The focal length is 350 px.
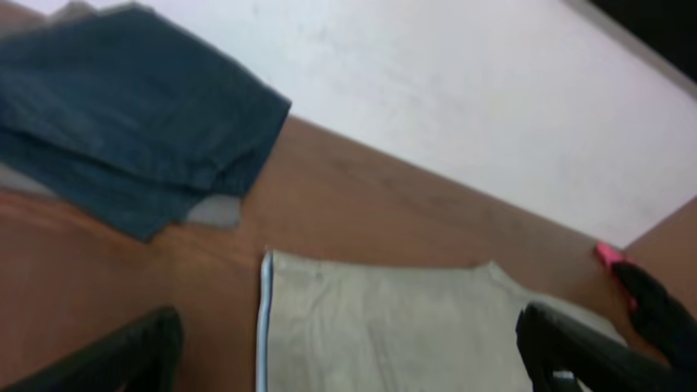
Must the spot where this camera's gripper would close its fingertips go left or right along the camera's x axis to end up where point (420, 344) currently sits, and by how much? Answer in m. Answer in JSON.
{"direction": "right", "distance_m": 0.076}

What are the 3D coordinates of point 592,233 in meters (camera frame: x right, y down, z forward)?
(0.624, 0.095, 0.904)

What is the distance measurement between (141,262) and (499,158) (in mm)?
652

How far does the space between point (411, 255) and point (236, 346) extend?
271mm

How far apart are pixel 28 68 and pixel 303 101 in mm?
350

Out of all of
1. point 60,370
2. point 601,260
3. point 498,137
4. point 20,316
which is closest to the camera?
point 60,370

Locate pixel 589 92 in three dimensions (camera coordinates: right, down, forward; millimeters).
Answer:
(437, -192, 641)

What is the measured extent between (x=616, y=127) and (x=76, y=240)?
0.877m

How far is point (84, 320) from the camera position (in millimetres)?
247

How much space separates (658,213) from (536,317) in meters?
1.076

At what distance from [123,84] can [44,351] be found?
284 millimetres

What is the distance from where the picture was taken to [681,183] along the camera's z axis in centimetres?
81.8

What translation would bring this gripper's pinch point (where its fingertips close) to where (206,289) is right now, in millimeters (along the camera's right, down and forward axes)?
(-125, 47, 213)

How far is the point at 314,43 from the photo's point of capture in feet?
1.773

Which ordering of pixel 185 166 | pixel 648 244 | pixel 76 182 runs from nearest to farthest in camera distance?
1. pixel 76 182
2. pixel 185 166
3. pixel 648 244

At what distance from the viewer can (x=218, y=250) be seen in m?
0.343

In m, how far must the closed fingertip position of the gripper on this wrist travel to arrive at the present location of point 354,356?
0.262

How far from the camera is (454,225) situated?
61.2 centimetres

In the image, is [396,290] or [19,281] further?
[396,290]

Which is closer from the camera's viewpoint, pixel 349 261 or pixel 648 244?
pixel 349 261

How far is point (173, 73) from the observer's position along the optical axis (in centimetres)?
42.9

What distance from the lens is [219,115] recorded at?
1.411 feet

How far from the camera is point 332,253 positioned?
0.417 metres

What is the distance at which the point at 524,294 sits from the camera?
0.557 m

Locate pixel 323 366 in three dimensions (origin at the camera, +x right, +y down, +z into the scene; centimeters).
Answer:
(-2.4, 14.8, 30.8)

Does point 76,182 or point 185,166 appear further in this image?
point 185,166

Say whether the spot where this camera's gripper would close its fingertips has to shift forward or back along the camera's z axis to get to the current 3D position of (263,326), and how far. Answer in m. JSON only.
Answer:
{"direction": "forward", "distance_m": 0.212}
